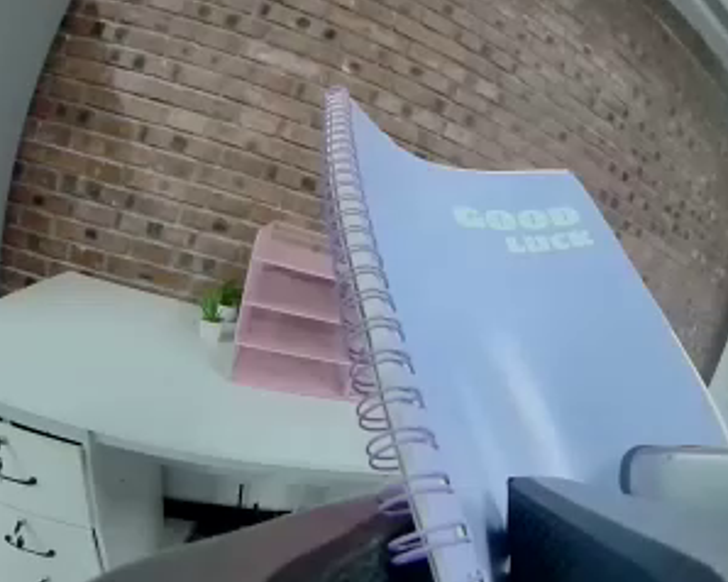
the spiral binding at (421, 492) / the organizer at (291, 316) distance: 66.2 cm.
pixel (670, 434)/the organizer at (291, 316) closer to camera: Pixel (670, 434).
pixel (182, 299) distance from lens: 104.4 cm.
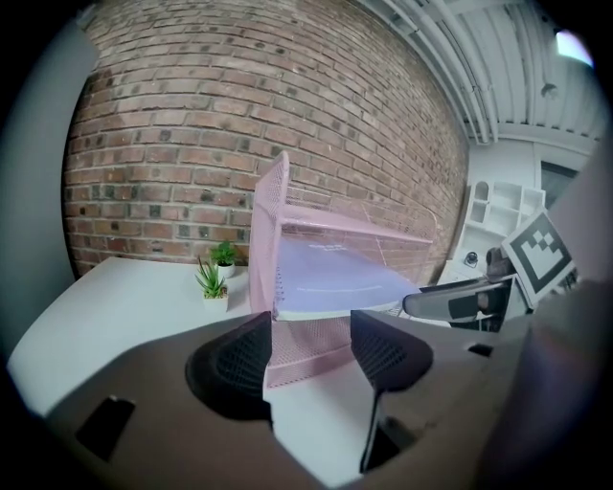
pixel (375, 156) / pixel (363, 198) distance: 21.5 cm.
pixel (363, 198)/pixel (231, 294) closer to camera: Pixel (231, 294).
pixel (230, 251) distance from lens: 39.8 cm.
